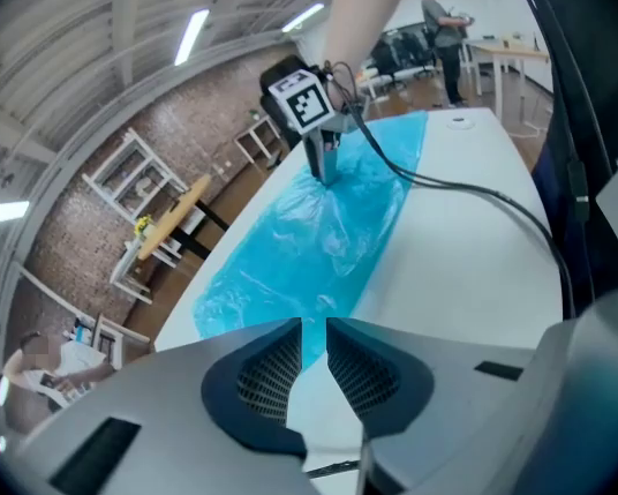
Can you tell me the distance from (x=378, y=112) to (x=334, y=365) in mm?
3307

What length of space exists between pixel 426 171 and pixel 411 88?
13.346 feet

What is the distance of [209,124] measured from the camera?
281.4 centimetres

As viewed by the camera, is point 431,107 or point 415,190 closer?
point 415,190

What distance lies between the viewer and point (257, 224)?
0.376m

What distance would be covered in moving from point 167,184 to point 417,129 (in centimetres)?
379.0

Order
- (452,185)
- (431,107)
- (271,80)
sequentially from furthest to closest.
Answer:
(431,107) > (271,80) > (452,185)

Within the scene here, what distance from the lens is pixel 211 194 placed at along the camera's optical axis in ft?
10.745

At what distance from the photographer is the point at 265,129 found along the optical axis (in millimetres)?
3731

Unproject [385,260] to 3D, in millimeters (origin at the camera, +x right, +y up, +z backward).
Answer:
(91, -16, -197)

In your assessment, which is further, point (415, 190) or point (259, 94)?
point (259, 94)

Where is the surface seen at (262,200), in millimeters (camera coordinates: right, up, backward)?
(-124, 124, -439)

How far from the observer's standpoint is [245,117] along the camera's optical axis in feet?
10.857

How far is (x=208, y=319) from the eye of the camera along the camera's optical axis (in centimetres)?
28.0

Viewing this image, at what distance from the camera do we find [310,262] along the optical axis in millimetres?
250

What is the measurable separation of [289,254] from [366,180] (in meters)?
0.187

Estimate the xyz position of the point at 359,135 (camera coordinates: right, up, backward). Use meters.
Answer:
(0.134, 0.297, -0.398)

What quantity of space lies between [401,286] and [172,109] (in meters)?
4.303

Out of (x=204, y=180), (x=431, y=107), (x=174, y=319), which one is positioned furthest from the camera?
(x=431, y=107)

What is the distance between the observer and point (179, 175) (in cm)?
271.0

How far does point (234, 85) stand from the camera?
2863mm

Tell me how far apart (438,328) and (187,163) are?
399.3 centimetres

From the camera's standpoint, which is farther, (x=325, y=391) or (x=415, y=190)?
(x=415, y=190)
